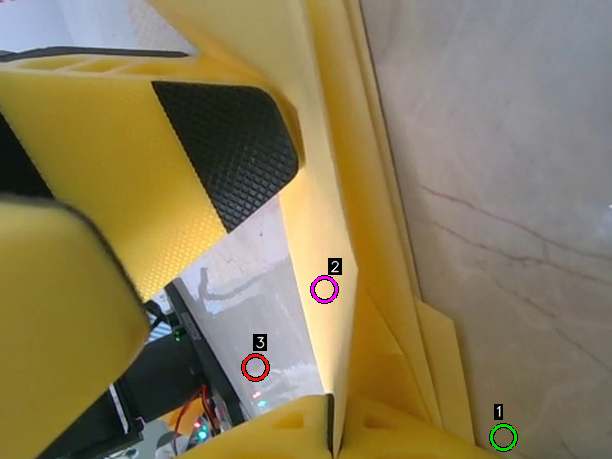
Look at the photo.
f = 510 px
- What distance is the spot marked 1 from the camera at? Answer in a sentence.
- It's roughly 6.4 cm from the lens.
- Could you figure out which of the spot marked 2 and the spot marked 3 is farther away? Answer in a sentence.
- The spot marked 3 is further away.
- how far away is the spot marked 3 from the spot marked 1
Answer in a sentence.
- I'd say 17.8 cm.
